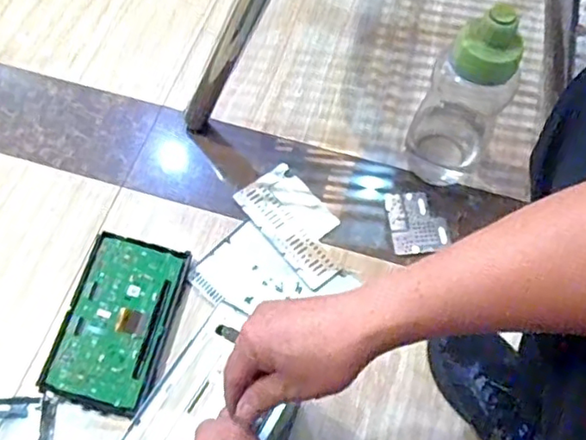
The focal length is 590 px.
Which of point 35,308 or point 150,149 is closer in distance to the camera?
point 35,308

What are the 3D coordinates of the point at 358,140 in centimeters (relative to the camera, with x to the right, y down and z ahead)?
(10.0, -12.2, 90.6)

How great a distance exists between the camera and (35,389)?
696 millimetres

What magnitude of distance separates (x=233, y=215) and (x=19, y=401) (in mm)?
348

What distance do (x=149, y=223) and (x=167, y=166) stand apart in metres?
0.092

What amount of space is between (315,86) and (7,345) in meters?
0.575

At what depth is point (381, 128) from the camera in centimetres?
91.5

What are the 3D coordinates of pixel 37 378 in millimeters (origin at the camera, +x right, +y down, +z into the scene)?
(-304, 188, 706)

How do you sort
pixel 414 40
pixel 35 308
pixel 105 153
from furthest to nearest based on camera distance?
pixel 414 40 > pixel 105 153 > pixel 35 308

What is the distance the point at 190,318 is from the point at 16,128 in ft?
1.354

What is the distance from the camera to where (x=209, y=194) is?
33.22 inches

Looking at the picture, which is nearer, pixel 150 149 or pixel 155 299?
pixel 155 299

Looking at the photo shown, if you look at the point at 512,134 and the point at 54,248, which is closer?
the point at 54,248

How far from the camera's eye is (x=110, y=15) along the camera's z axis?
3.315 feet

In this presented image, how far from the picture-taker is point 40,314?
30.16 inches

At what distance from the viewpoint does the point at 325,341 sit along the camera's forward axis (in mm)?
380

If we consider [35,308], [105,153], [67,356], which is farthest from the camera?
[105,153]

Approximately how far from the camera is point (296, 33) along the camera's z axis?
0.986 metres

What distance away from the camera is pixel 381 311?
0.370 metres

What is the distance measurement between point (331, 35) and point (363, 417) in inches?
24.01

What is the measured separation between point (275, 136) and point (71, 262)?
1.118 ft

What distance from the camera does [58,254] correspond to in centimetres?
81.4

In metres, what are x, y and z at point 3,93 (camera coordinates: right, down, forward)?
(-0.451, -0.197, 0.927)
